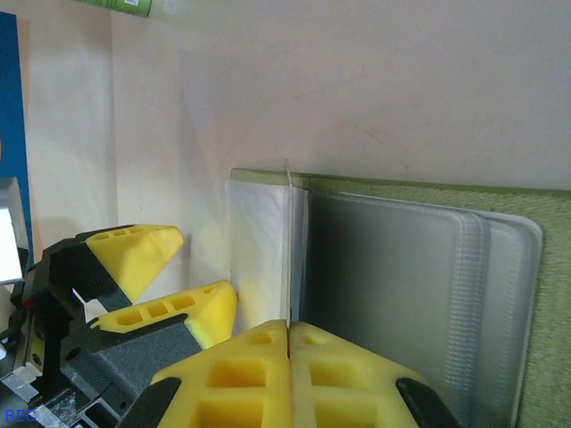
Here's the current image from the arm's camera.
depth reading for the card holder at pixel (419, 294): 9.1 cm
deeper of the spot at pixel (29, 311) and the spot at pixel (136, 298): the spot at pixel (136, 298)
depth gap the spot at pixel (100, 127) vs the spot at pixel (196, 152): 36.0 cm
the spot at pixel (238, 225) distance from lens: 18.6 cm
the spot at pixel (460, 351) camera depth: 8.0 cm
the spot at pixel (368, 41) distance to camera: 10.9 cm
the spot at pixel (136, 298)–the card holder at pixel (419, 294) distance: 22.4 cm
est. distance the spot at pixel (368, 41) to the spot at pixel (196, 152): 16.6 cm
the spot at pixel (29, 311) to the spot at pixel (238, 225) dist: 11.7 cm
